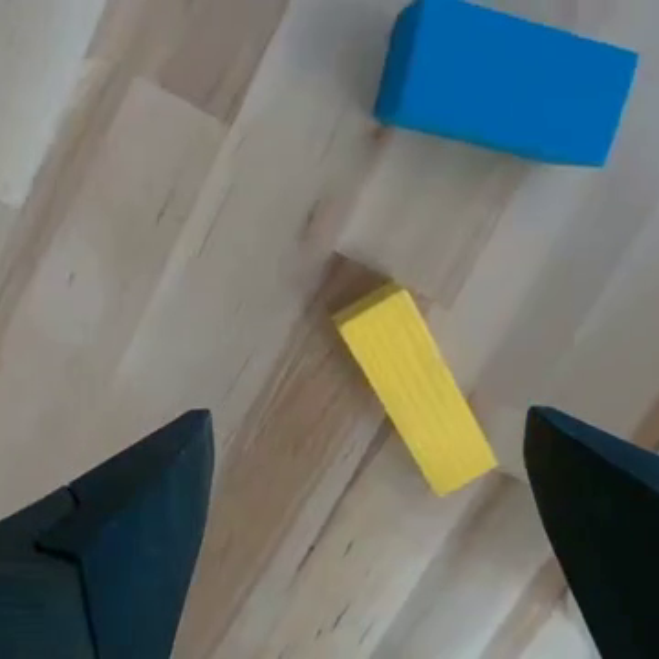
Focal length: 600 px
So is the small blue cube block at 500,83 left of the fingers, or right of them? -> Right
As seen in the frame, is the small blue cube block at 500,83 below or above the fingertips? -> Above
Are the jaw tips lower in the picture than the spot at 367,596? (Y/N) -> N
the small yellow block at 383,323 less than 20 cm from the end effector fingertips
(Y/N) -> Y
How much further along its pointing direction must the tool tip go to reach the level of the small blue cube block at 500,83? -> About 0.066 m
